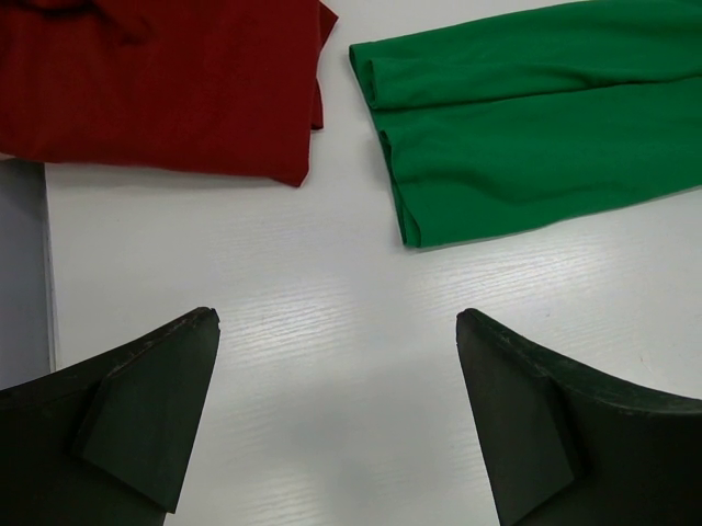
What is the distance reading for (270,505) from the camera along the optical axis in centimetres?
29.0

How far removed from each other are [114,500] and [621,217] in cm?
39.7

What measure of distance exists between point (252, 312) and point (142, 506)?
222mm

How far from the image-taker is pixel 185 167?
303 millimetres

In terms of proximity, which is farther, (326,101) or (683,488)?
(326,101)

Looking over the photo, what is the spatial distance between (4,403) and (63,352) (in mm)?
276

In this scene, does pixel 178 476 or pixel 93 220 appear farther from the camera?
pixel 93 220

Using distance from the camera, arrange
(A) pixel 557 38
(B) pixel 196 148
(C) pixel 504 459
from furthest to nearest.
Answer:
1. (A) pixel 557 38
2. (B) pixel 196 148
3. (C) pixel 504 459

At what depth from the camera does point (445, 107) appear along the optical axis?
1.173ft

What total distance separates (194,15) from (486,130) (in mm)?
236

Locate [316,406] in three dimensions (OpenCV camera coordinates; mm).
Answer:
(-27, 98, 306)

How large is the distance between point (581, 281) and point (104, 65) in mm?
385

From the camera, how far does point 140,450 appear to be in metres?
0.096

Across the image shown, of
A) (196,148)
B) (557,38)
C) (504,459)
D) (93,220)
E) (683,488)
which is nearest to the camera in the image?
(683,488)

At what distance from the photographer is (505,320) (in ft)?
1.087

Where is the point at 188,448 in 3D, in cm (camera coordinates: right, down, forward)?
(-4.8, 5.2, 12.4)

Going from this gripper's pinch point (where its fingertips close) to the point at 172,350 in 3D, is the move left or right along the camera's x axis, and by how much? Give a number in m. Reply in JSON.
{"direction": "left", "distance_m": 0.042}

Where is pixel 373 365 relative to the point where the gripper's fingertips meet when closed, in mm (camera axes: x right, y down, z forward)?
(20, 55, 166)

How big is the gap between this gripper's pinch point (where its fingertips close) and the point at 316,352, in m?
0.172

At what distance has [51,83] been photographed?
280 mm

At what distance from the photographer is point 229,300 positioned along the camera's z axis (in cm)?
31.7

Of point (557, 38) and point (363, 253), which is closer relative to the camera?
point (363, 253)

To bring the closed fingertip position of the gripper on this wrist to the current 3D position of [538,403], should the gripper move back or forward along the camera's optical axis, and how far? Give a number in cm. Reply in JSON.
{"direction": "back", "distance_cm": 6.4}

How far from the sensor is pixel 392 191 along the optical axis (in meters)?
0.346

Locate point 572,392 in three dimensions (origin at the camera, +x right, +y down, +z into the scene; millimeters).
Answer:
(39, 22, 75)

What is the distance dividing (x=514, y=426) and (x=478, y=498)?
24.4 cm

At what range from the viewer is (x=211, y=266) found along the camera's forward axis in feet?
1.054
